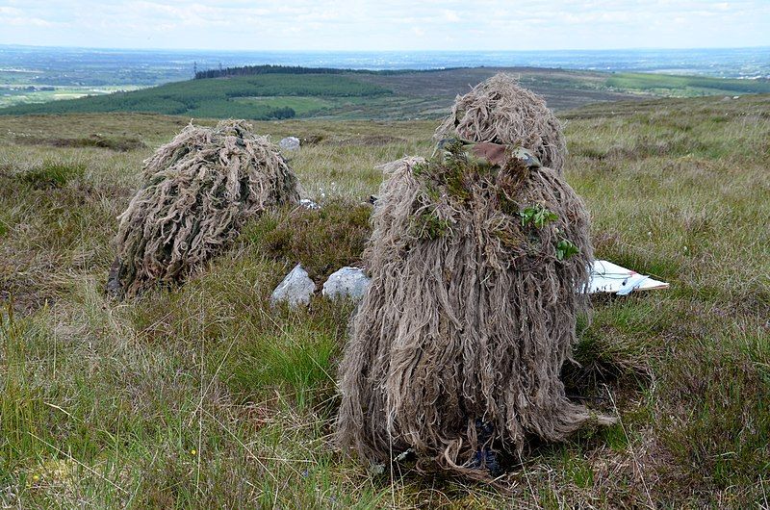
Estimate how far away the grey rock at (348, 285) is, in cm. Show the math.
Endpoints: (323, 284), (369, 283)
True span: about 38.1 cm
Span in pixels = sqrt((369 - 323)^2 + (284 - 283)^2) = 46 px
Focal length: about 610 px
Depth = focal length * true span / span in pixels = 610 * 38.1 / 46 = 505.2 cm
